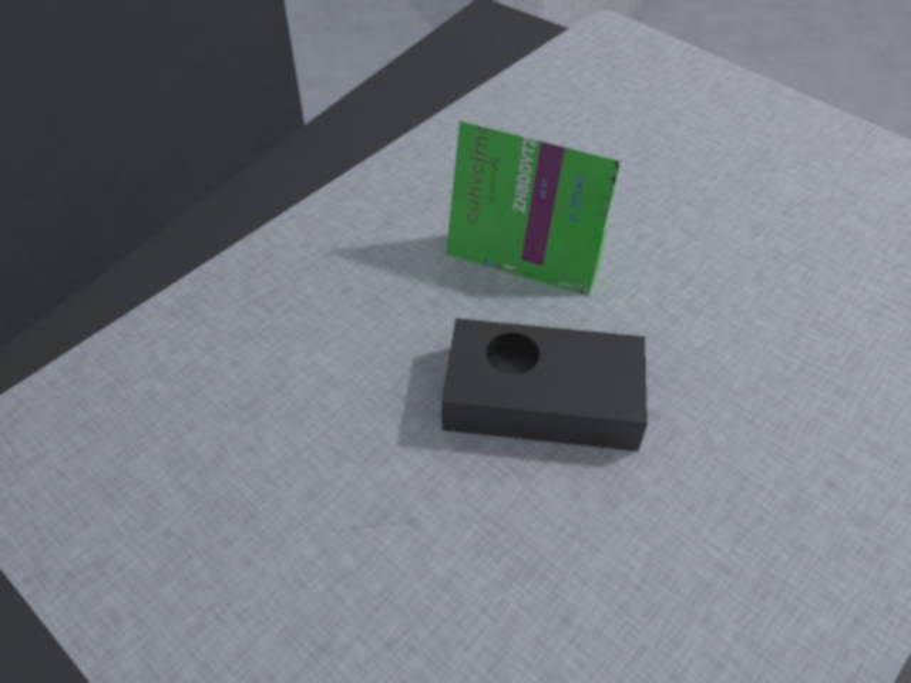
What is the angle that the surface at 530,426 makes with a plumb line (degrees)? 0
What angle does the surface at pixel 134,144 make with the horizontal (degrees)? 90
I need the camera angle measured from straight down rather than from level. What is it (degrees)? 39
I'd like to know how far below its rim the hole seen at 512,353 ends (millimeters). 14
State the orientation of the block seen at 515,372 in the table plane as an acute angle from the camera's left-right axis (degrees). 7
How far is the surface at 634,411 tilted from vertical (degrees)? 90
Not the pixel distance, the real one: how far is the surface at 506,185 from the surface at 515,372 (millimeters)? 106
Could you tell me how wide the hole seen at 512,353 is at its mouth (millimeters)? 27
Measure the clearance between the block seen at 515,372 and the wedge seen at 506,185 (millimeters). 47
